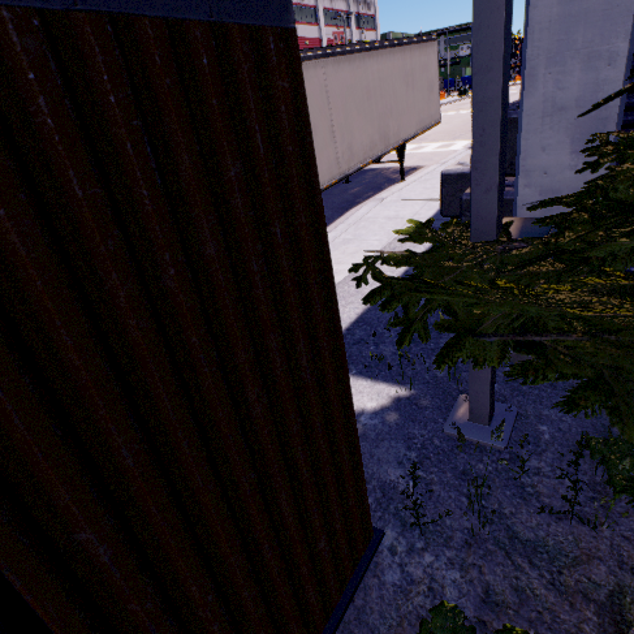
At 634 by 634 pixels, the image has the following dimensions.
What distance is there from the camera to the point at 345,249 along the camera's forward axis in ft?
28.2

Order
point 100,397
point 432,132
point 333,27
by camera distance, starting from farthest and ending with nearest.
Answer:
point 333,27 → point 432,132 → point 100,397

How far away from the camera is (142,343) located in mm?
1212

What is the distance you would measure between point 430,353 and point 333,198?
31.4ft

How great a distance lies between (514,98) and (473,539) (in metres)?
57.0

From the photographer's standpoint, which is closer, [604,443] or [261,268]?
[261,268]

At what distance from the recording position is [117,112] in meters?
1.07

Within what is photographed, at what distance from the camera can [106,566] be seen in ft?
3.99

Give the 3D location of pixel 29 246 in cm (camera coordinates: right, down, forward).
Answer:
(-63, -15, 95)

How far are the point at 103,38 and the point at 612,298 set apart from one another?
137 centimetres

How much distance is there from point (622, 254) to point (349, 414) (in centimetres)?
151

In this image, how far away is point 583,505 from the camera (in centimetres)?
277

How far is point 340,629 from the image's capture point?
2.48 meters

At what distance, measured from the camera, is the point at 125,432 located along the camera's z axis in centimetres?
121

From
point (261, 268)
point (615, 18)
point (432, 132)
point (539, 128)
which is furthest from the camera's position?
point (432, 132)

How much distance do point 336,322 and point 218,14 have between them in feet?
4.25

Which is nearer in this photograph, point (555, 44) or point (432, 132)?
point (555, 44)

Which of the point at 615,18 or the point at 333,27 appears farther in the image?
the point at 333,27

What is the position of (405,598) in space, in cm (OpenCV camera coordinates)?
(56, 175, 256)

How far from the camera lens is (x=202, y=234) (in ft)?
4.37

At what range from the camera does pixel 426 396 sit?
3.99 m

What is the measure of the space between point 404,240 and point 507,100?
105 centimetres

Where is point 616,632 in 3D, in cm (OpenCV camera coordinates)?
(165, 174, 219)
